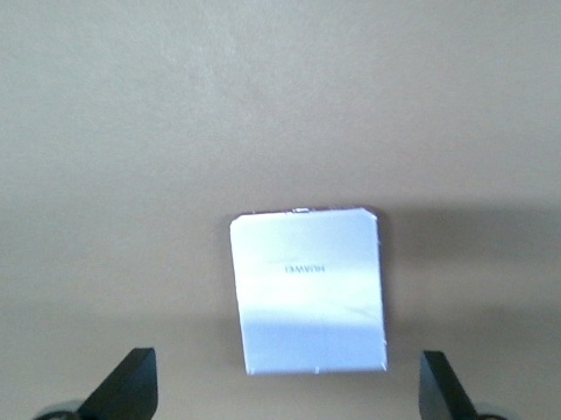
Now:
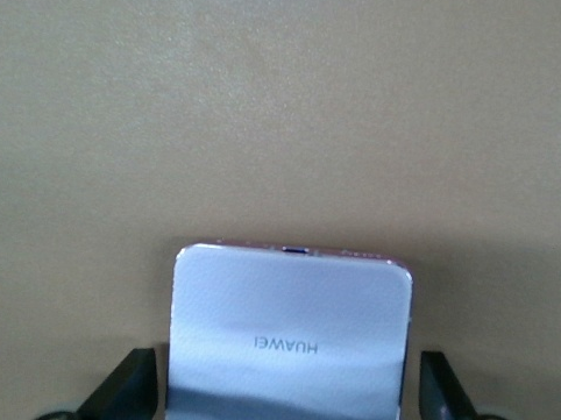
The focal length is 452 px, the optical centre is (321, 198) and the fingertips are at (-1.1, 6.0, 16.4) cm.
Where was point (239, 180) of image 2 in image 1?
[260, 173]
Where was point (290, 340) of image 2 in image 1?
[306, 265]
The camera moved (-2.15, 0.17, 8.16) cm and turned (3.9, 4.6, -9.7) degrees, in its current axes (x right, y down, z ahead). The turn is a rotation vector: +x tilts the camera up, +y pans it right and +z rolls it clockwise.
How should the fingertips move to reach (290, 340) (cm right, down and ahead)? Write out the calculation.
In image 1: (306, 265)
Lens distortion: small
With the camera's turn undone = (306, 265) rotated by (-3.9, -4.6, 9.7) degrees = (255, 291)
Shift in y = 291 − 340 = -49 px
Pixels from centre = 291 − 198 = 93 px
Depth = (focal length × move down − pixels from centre × move ahead) / shift = (452 × 0.17 − 93 × 8.16) / (-49) = (76.84 − 758.88) / (-49) = -682.04 / (-49) = 13.9 cm
Right of the camera = (x − centre x) × depth / focal length = (290 − 321) × 13.9 / 452 = -1.0 cm
Down from the camera = (y − centre y) × depth / focal length = (340 − 198) × 13.9 / 452 = 4.4 cm
Offset = (right, down, depth) − fingertips = (-1.0, 4.4, 13.9) − (-1.1, 6.0, 16.4) = (0.1, -1.6, -2.5) cm
Would closing now pinch that exact spot? no
